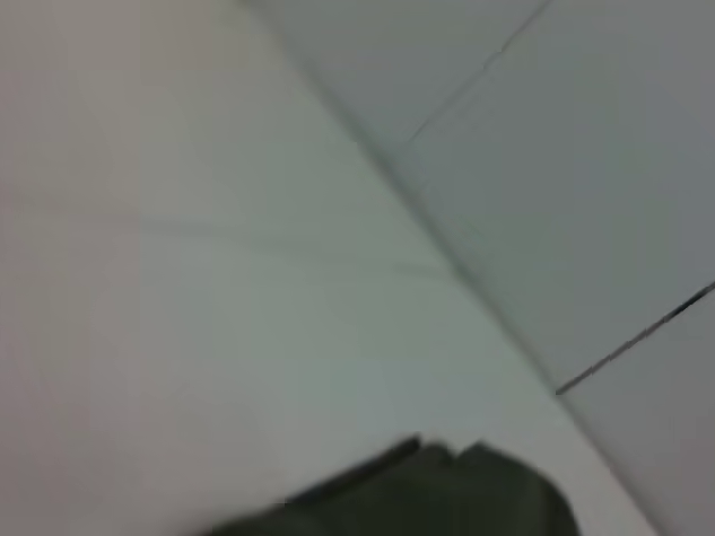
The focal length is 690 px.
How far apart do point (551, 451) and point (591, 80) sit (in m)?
0.439

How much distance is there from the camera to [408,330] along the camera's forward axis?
62.9 centimetres

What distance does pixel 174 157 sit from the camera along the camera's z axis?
0.536m

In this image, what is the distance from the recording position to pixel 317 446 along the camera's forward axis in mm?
406

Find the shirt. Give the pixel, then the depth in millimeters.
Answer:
(425, 500), 433 millimeters

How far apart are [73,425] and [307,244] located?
0.333 metres

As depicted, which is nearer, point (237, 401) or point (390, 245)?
point (237, 401)

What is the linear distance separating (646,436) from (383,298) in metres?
0.356

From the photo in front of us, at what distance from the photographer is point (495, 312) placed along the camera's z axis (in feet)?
2.844

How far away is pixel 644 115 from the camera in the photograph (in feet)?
2.603

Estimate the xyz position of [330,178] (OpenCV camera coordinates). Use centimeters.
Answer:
(-3.1, -10.1, 77.4)

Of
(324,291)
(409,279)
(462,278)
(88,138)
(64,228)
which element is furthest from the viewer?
(462,278)

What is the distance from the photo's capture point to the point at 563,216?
2.735 ft

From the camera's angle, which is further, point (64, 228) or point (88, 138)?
point (88, 138)

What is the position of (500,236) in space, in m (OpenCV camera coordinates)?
(0.181, -0.040, 0.873)

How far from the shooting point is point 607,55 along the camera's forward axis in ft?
2.695

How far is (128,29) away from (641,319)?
2.023 ft

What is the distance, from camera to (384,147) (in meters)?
0.974
